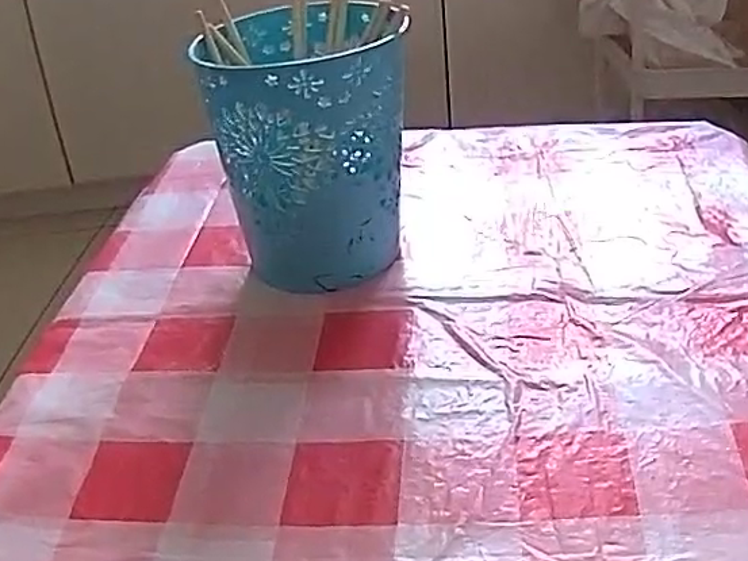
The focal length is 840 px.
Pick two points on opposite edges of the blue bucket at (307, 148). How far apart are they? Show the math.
Actual size ≈ 11.1 cm
Opposite edges: (217, 147), (401, 155)
Size in the image = √((401 - 217)² + (155 - 147)²) = 184 px
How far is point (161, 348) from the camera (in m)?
0.484
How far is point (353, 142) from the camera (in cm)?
45.8
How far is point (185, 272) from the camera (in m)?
0.546
